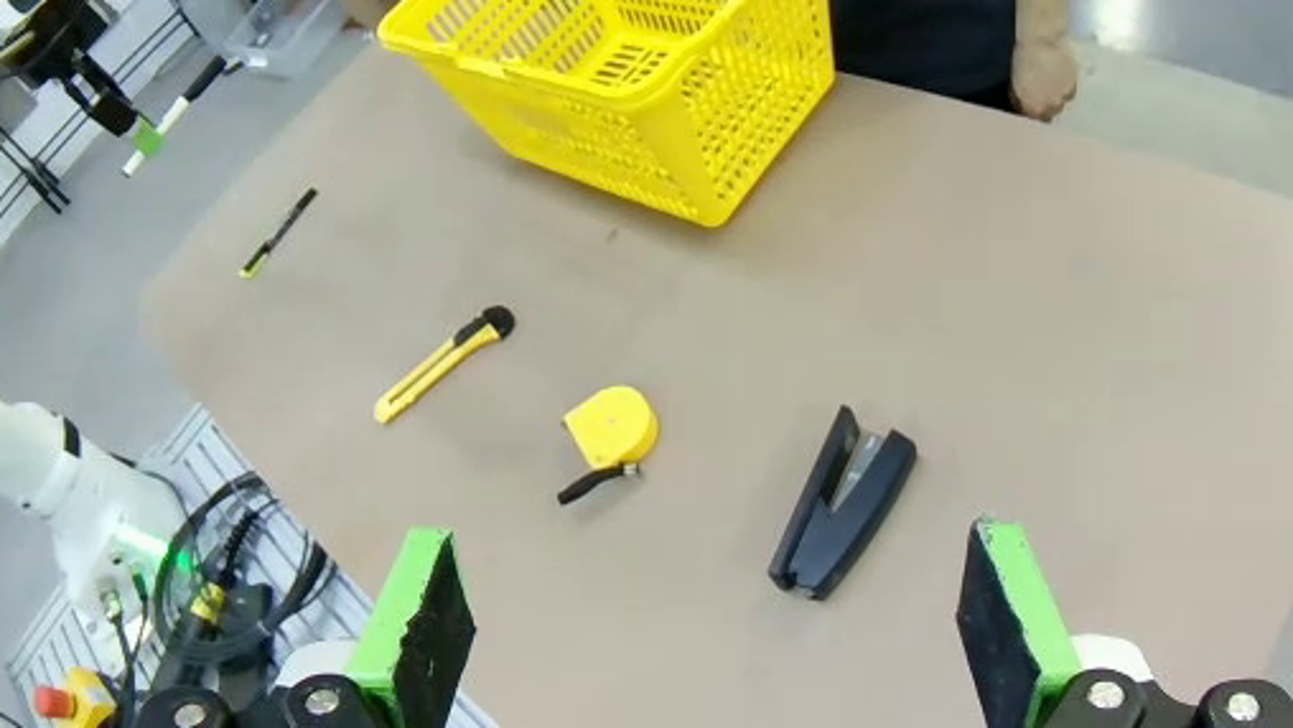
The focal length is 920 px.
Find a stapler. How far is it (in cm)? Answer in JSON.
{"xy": [843, 502], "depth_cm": 53.6}
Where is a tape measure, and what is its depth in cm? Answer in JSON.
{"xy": [609, 428], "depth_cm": 63.8}
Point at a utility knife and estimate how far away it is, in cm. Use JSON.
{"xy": [444, 365], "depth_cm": 74.9}
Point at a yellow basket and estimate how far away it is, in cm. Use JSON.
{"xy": [627, 11], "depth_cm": 93.1}
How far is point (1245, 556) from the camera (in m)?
0.454
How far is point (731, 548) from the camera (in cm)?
57.5
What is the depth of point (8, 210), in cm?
346.4
